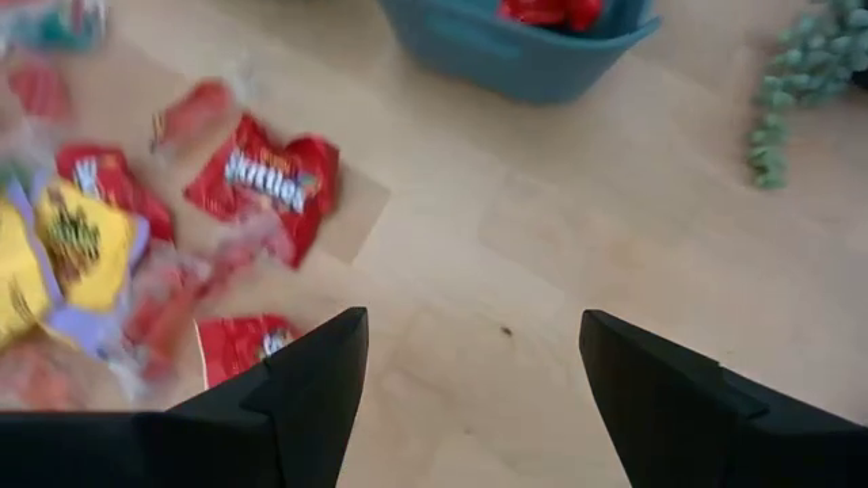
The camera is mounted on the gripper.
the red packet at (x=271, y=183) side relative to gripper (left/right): left
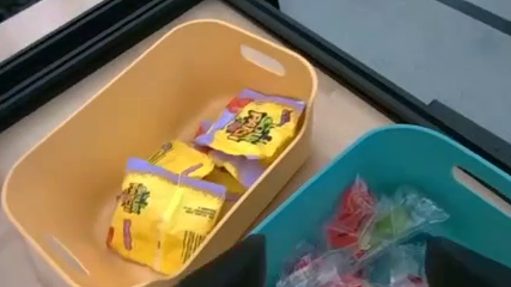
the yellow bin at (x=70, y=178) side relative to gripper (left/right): left
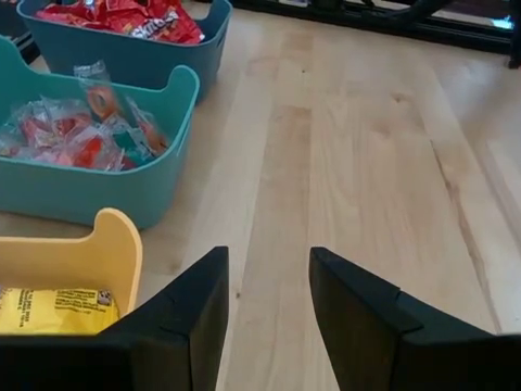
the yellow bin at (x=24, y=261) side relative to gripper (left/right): left
